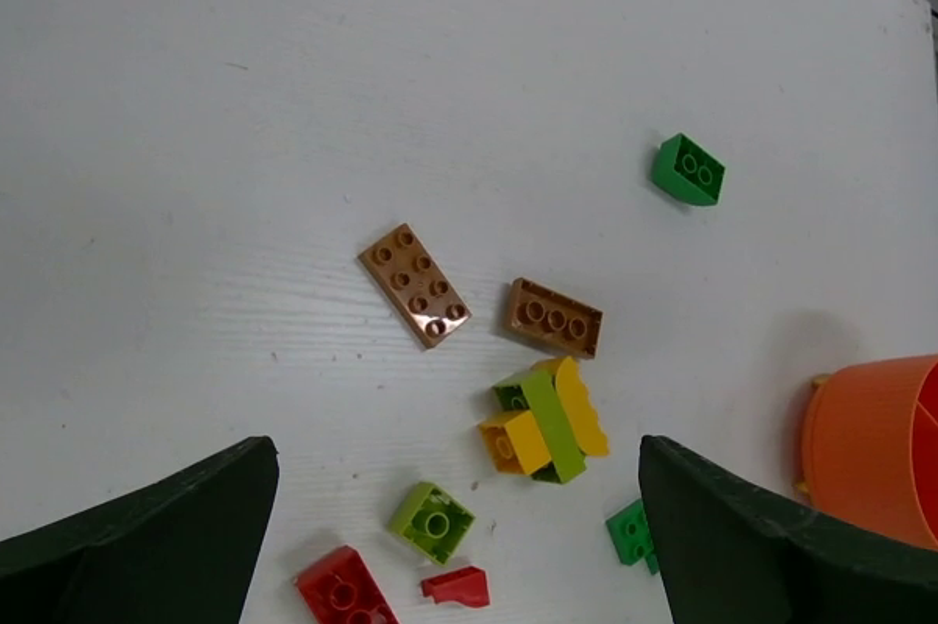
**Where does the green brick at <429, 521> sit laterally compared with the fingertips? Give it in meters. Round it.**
Left: 0.02 m

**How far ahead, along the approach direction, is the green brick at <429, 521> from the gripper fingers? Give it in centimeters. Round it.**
7 cm

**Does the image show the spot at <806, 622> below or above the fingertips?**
Below

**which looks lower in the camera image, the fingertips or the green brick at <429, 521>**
The green brick at <429, 521>

